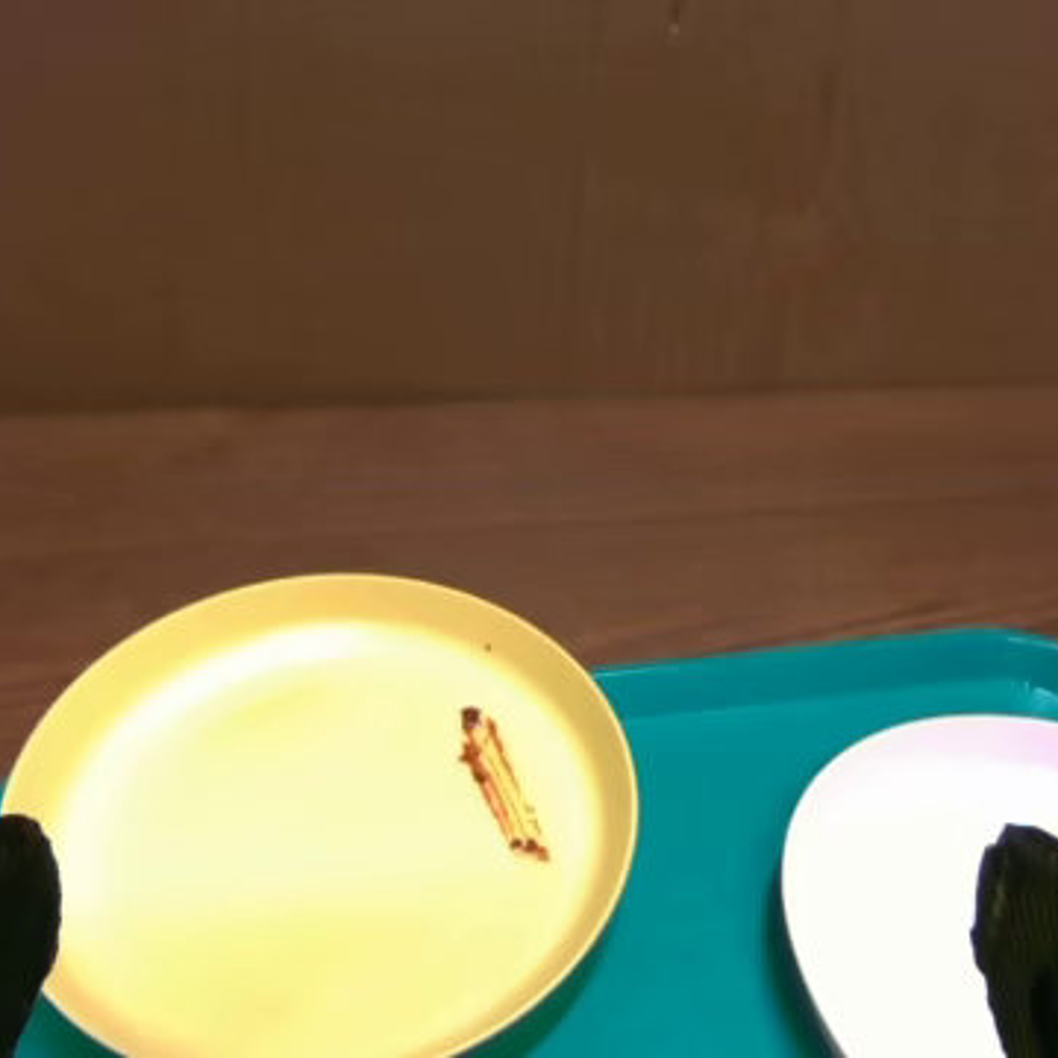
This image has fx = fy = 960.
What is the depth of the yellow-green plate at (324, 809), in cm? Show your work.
Actual span ≈ 17.6 cm
Edges: (27, 815), (636, 815)
Span in the image = 636 - 27 = 609 px
Depth = focal length · actual span / span in the image = 960 · 17.6 / 609 = 27.7 cm
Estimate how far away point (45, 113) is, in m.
0.50
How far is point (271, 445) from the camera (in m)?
0.55
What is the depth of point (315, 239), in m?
0.55
